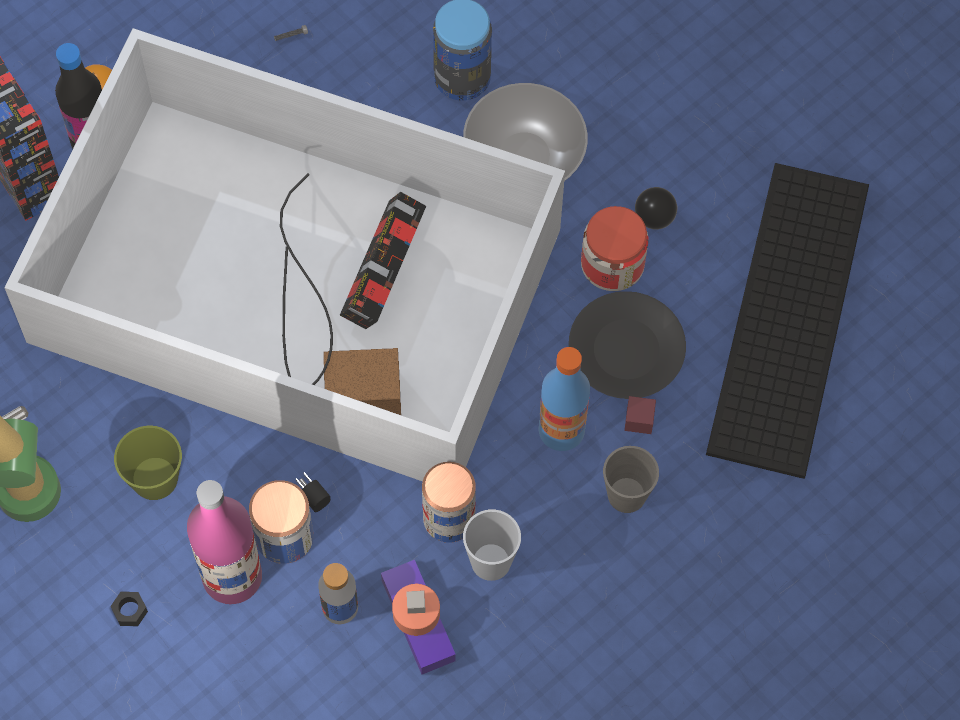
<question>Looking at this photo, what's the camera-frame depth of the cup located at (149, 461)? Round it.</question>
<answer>3.1 m.</answer>
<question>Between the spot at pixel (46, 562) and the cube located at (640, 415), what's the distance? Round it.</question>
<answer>0.8 m.</answer>
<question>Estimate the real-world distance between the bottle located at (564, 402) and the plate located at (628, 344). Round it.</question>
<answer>0.2 m.</answer>
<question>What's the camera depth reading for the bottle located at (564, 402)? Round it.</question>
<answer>3.0 m.</answer>
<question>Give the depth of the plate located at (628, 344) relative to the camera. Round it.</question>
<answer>3.2 m.</answer>
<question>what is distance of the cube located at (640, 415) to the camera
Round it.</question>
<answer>3.1 m.</answer>
